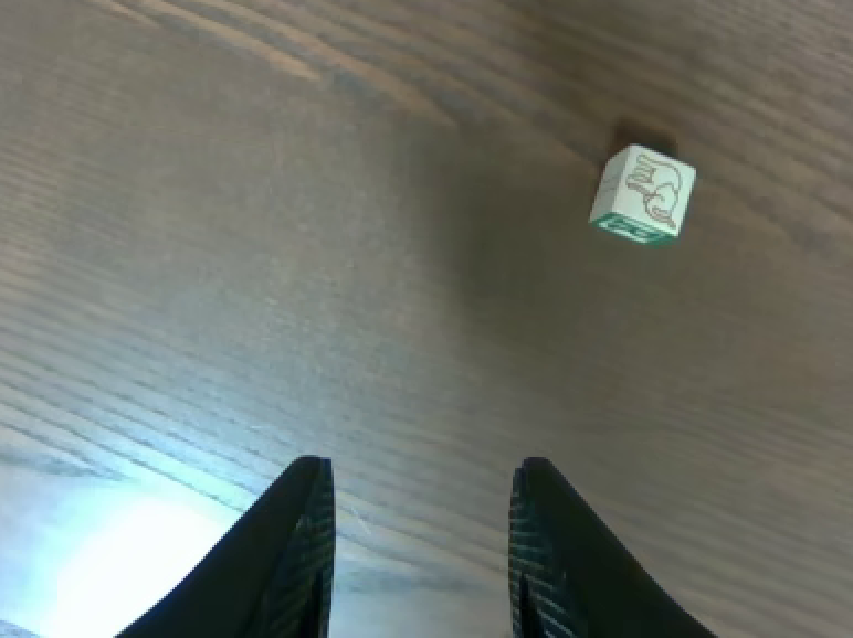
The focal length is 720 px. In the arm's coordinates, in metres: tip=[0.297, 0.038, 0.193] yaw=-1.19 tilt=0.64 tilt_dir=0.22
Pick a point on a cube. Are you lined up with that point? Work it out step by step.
Cube: pixel (644, 188)
Spot straight below the gripper: (353, 410)
Offset right in the picture ~ 0.114 m
Offset up in the picture ~ 0.090 m
Picture right, in the arm's axes = (cos(yaw), sin(yaw)) = (cos(-1.19), sin(-1.19)) = (0.372, -0.928)
Picture up, in the arm's axes = (-sin(yaw), cos(yaw)) = (0.928, 0.372)
Move = offset right * picture right + offset up * picture up = 0.114 * (0.372, -0.928) + 0.090 * (0.928, 0.372) = (0.126, -0.072) m
Goal = tip + move = (0.297, 0.038) + (0.126, -0.072) = (0.423, -0.034) m
Distance to move = sqrt(0.126**2 + (-0.072)**2) = 0.145 m
Lined up (within 0.02 m)? 0.145 >= 0.02, so no
